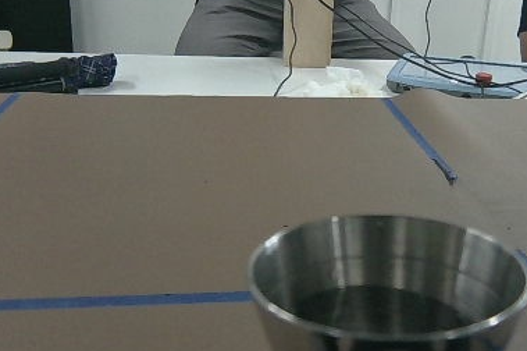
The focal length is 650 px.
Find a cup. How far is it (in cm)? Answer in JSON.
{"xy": [388, 315], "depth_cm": 14.3}
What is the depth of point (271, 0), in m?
1.62
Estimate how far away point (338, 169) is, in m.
0.53
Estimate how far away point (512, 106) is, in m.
0.74
